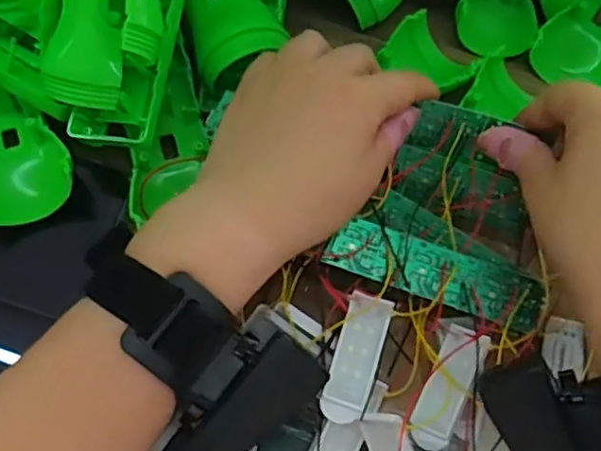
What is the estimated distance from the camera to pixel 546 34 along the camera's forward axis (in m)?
0.39

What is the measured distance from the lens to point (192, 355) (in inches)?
9.32

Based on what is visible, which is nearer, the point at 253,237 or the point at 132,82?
the point at 253,237

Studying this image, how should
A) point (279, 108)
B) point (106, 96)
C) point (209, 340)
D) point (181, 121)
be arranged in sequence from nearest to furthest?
1. point (209, 340)
2. point (279, 108)
3. point (106, 96)
4. point (181, 121)

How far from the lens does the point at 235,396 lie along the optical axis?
0.26 meters

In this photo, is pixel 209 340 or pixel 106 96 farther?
pixel 106 96

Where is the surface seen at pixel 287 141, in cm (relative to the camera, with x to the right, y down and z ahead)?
(-0.5, -3.4, 25.9)

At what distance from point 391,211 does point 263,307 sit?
0.260 ft

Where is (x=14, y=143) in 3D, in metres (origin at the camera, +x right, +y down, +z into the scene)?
(-0.150, -0.043, 0.334)

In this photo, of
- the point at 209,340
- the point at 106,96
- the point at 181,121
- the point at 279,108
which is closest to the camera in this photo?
the point at 209,340

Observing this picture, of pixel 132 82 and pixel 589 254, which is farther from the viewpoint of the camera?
pixel 132 82

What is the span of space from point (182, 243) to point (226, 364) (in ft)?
0.17

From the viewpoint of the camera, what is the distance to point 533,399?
0.856ft

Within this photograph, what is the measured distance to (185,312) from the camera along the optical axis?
231 mm

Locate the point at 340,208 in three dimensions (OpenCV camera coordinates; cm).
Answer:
(1.7, -0.7, 27.3)

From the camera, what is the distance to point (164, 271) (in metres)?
0.24

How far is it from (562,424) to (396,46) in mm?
225

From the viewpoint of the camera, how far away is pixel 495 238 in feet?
1.16

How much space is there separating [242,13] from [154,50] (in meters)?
0.06

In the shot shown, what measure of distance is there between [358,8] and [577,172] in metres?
0.19

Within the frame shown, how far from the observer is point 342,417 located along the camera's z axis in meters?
0.28

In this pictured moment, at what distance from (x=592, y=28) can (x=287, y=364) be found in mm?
290

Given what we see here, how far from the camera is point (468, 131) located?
32.2cm
